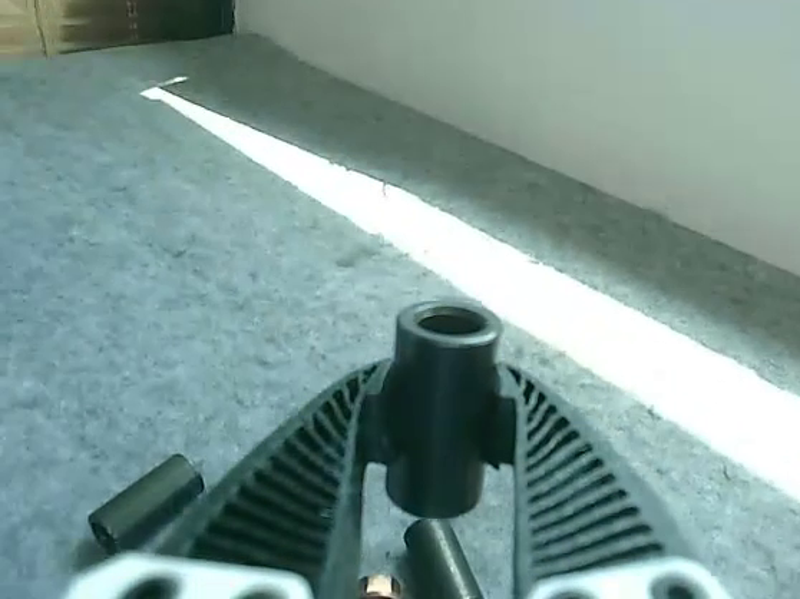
- Is the width of the loose sleeve above 0.04 m?
- No
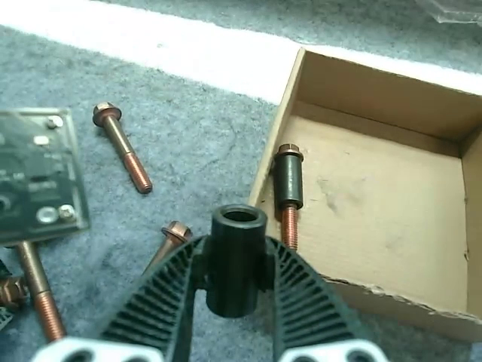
- Is the width of the upright dark sleeve above 0.04 m?
- No
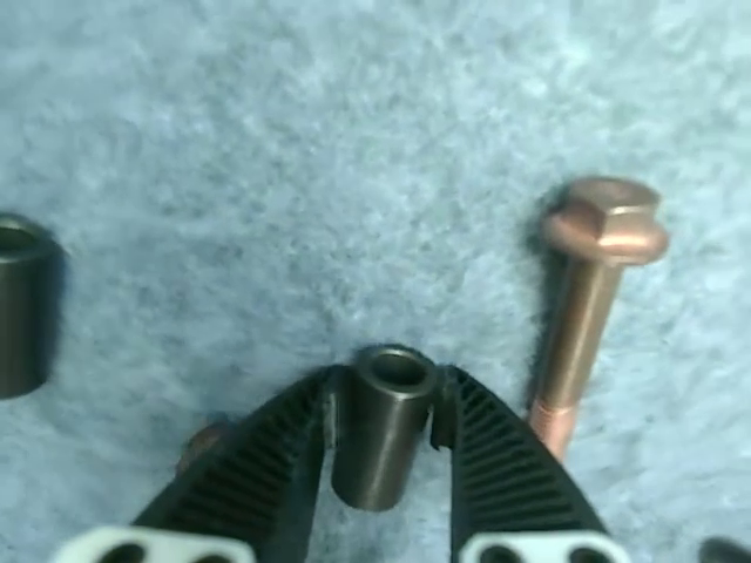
- Is the width of the held sleeve above 0.0098 m?
- Yes
